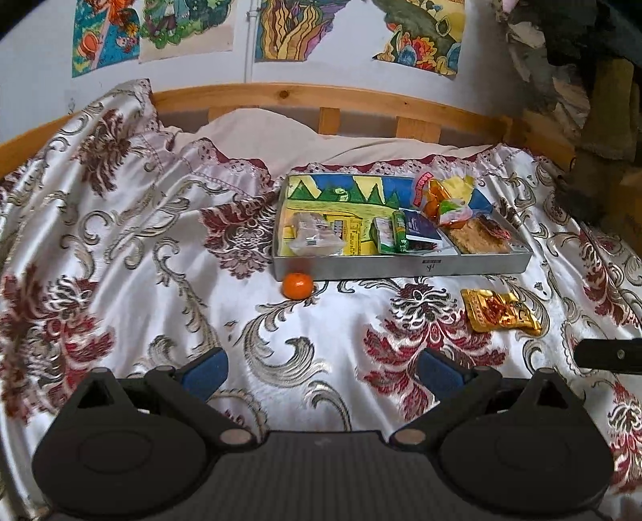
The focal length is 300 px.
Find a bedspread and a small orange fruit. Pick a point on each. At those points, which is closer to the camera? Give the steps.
Bedspread: at (137, 254), depth ≈ 27.4 cm
Small orange fruit: at (297, 286), depth ≈ 31.6 cm
Comparison: 27.4 < 31.6
Answer: bedspread
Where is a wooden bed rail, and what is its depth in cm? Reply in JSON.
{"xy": [422, 120], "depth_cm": 63.0}
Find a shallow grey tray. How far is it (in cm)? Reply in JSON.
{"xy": [335, 266], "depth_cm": 33.2}
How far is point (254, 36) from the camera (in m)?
0.521
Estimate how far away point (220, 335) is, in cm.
26.4
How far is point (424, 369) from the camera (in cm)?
12.6
